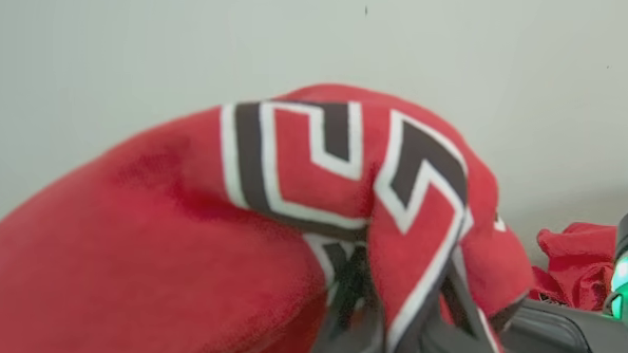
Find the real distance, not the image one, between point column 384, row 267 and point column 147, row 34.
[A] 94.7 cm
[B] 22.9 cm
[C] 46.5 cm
C
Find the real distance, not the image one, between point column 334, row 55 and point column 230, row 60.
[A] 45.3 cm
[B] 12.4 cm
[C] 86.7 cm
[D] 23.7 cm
B
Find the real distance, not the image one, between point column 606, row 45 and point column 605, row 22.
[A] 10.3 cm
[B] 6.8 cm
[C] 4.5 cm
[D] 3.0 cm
C
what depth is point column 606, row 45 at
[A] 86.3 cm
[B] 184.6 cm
A
